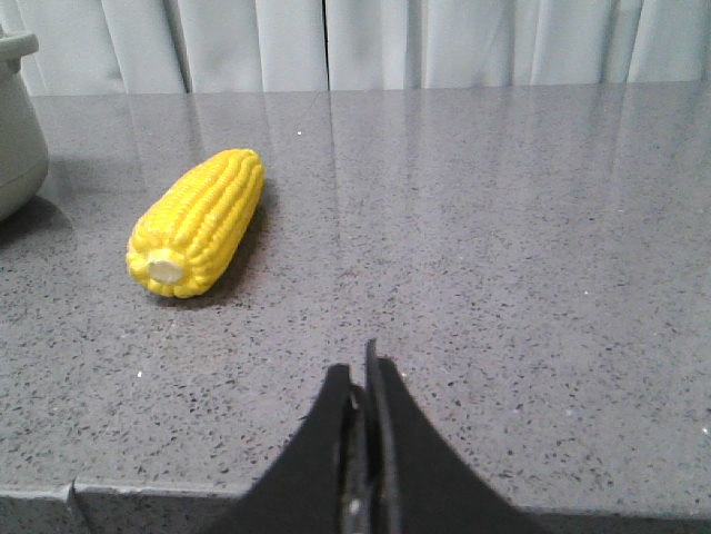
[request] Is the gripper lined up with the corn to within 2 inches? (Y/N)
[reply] N
